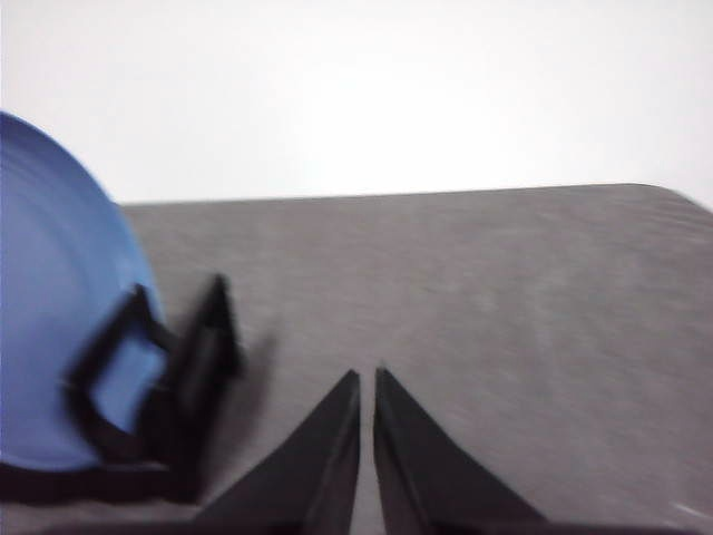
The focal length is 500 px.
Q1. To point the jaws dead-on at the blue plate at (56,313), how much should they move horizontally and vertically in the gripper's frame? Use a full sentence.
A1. The alignment correction needed for the blue plate at (56,313) in the gripper's own frame is 189 millimeters to the left and 66 millimeters down.

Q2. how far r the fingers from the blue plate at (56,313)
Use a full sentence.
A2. Measured from the fingertips, the blue plate at (56,313) is 264 millimeters away.

